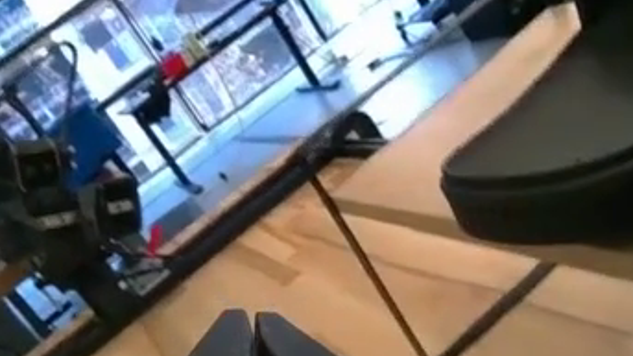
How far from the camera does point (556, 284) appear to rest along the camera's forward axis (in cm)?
42.2

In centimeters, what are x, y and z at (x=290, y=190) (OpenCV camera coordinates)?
(-3.9, 1.9, 85.1)

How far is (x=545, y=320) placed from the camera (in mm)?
402

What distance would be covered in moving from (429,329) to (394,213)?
0.571 feet

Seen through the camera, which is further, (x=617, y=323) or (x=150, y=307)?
(x=150, y=307)

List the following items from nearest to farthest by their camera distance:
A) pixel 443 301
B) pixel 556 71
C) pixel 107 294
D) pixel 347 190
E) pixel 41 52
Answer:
1. pixel 556 71
2. pixel 347 190
3. pixel 443 301
4. pixel 107 294
5. pixel 41 52

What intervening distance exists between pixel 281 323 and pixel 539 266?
1.268 ft

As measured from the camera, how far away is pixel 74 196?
0.559 meters

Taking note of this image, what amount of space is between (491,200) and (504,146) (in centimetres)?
3.0

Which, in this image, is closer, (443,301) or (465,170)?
(465,170)

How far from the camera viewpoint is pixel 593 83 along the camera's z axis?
0.794ft

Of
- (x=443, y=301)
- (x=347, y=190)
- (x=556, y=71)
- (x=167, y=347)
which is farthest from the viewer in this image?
(x=167, y=347)

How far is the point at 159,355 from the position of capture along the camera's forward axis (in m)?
0.630

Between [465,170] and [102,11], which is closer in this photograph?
[465,170]

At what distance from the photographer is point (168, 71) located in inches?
165.31

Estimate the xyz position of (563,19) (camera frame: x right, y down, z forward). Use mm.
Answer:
(144, -93, 399)

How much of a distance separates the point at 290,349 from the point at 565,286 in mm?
371

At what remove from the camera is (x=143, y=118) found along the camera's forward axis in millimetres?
4109

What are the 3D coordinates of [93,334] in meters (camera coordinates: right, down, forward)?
(-0.288, 0.203, 0.732)

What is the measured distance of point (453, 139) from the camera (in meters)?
0.332

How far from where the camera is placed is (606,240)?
0.632 ft

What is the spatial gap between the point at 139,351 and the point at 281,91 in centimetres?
395.3

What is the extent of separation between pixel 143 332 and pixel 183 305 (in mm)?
61
